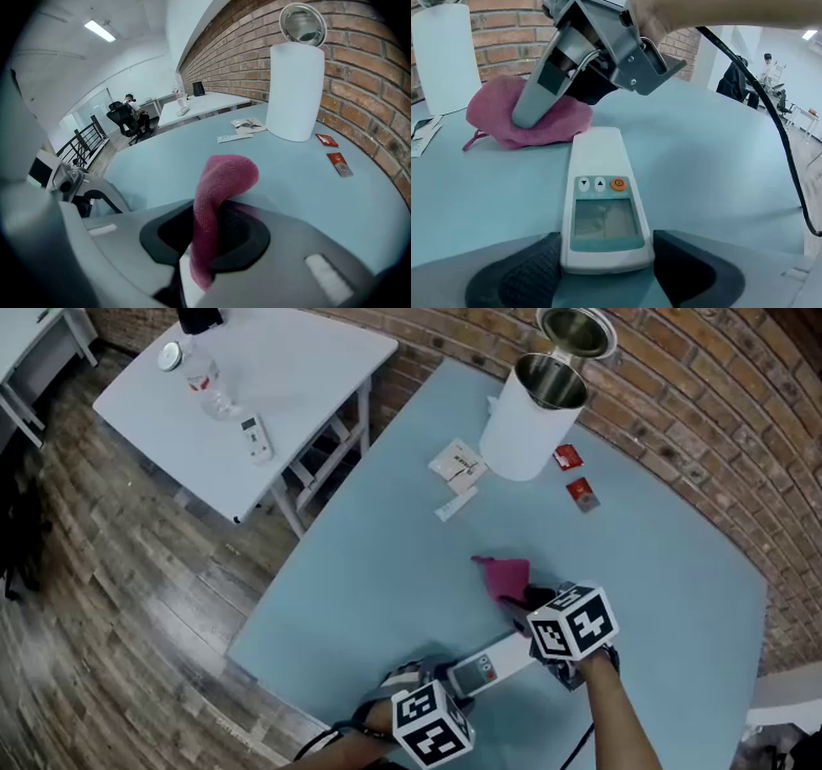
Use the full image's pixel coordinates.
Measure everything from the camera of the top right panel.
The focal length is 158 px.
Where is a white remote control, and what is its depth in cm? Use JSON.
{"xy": [604, 200], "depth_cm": 10.2}
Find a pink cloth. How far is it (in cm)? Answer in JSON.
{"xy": [494, 106], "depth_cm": 14.1}
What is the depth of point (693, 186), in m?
0.14
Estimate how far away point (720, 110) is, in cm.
35.2
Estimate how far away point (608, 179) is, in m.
0.11
